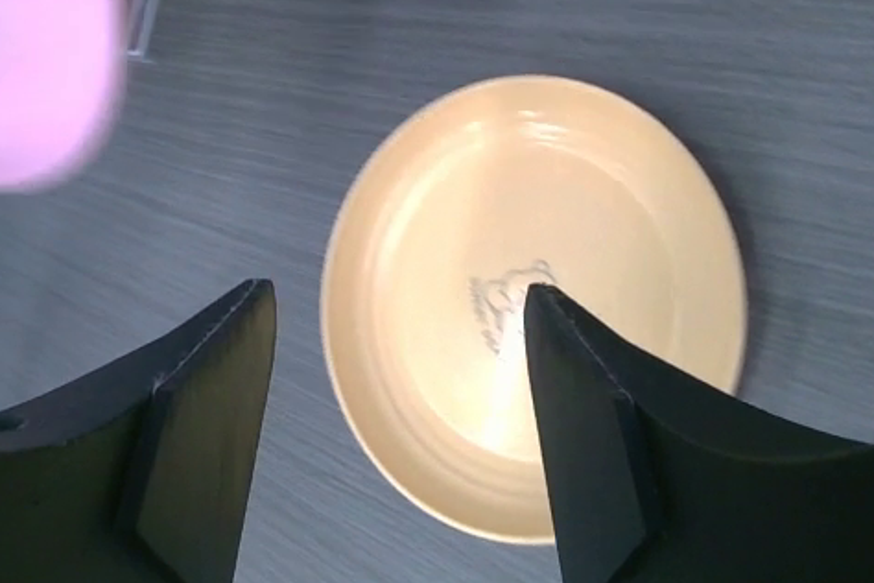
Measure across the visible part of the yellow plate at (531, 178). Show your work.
Physical size ≈ 19.5 cm
Edges: (356, 433), (691, 155)
Size in the image = √((691 − 356)² + (433 − 155)²) = 435 px
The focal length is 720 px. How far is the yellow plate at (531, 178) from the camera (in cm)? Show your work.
Depth = focal length × physical size ÷ size in the image = 720 × 19.5 ÷ 435 = 32.3 cm
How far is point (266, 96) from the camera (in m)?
0.452
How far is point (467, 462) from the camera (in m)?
0.323
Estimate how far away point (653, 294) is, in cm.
28.6
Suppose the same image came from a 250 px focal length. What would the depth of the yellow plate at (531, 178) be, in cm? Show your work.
Depth = focal length × physical size ÷ size in the image = 250 × 19.5 ÷ 435 = 11.2 cm
